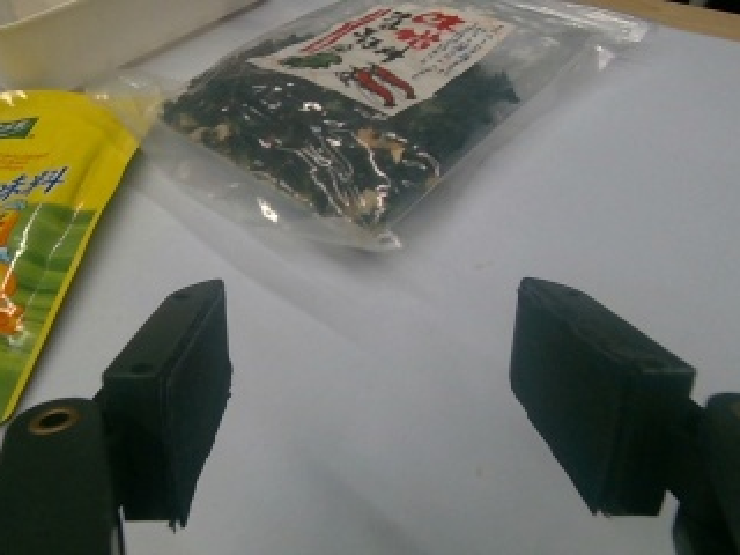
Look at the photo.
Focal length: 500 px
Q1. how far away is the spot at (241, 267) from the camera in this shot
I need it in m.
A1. 0.209

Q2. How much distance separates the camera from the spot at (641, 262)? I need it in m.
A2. 0.209

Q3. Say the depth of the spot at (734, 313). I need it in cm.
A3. 19.3

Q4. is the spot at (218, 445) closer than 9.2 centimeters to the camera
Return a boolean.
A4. False

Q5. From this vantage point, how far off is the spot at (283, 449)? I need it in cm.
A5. 15.9

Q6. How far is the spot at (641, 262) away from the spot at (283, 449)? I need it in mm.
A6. 157

